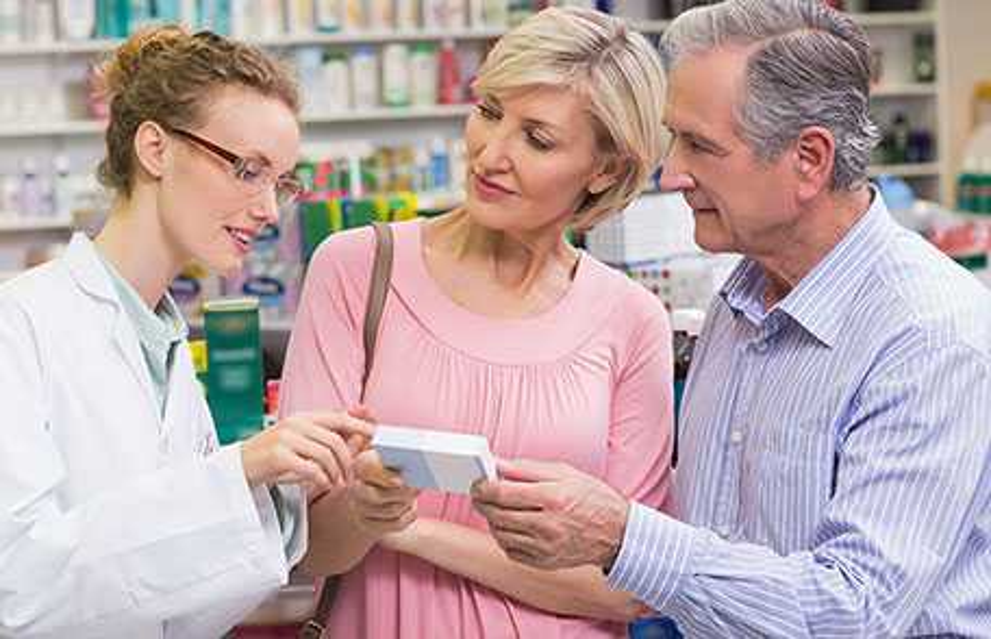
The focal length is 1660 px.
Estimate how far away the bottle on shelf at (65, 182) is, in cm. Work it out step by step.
Edge pixels: (63, 154), (63, 216)
Physical span ~ 23.8 cm
Apparent span = 216 - 154 = 62 px
Depth = focal length * physical span / apparent span = 1660 * 23.8 / 62 = 637.2 cm
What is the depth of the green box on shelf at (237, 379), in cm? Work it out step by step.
Edge pixels: (227, 299), (237, 441)
Physical span ~ 25.0 cm
Apparent span = sqrt((237 - 227)**2 + (441 - 299)**2) = 142 px
Depth = focal length * physical span / apparent span = 1660 * 25.0 / 142 = 292.3 cm
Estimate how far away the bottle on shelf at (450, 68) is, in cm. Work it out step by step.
Edge pixels: (451, 41), (450, 104)
Physical span ~ 26.4 cm
Apparent span = sqrt((451 - 450)**2 + (104 - 41)**2) = 63 px
Depth = focal length * physical span / apparent span = 1660 * 26.4 / 63 = 695.6 cm
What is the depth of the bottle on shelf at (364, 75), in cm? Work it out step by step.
Edge pixels: (363, 47), (366, 110)
Physical span ~ 25.8 cm
Apparent span = sqrt((366 - 363)**2 + (110 - 47)**2) = 63 px
Depth = focal length * physical span / apparent span = 1660 * 25.8 / 63 = 679.8 cm
